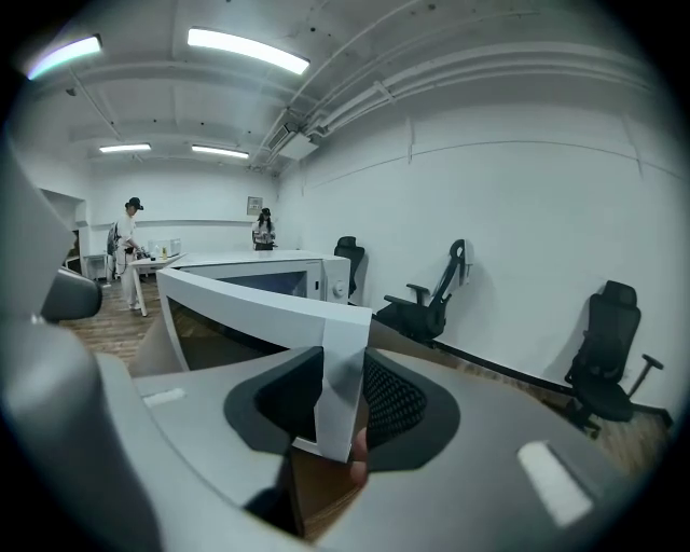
Operator: The point at <449, 239>: more than 0.8 m from the lens or not? Yes or no?
Robot: yes
Operator: Distance of the black office chair near <432, 306> from the lens? I need it in m. Digits only.
Robot: 1.19
Operator: Based on this photo, what's the distance between the point at <449, 239> and the black office chair near <432, 306>? I need it in m. Digits only.
Robot: 0.73
Operator: Where along the depth axis is the point at <461, 293>, counting from the camera? I need it in m. Digits only.
Robot: 1.39
